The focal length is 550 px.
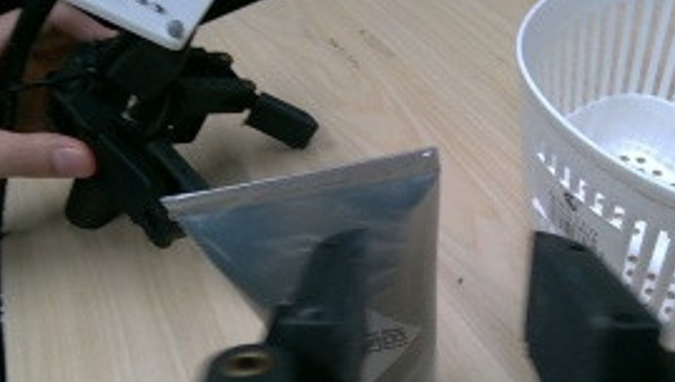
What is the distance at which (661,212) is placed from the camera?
0.498 feet

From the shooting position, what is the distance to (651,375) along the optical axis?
68mm

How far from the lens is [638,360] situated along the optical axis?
0.068 m

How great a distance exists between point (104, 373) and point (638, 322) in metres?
0.267

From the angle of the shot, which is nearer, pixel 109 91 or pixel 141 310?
pixel 109 91

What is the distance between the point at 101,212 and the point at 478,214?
219 millimetres

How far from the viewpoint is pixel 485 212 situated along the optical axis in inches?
11.26

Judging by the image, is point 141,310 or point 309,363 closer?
point 309,363

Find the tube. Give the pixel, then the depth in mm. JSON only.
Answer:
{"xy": [390, 222], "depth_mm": 108}

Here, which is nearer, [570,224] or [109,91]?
[570,224]

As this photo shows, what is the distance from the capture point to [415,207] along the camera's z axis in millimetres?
107

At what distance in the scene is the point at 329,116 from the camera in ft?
1.229

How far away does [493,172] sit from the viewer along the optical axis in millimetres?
305

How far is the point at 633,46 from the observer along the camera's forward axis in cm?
25.7

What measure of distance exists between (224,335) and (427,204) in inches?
7.39

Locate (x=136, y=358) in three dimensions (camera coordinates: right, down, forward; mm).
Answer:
(-99, 83, 275)

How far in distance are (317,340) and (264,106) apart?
0.271 m

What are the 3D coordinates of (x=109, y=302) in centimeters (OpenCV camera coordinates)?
(-12.3, 6.1, 30.5)
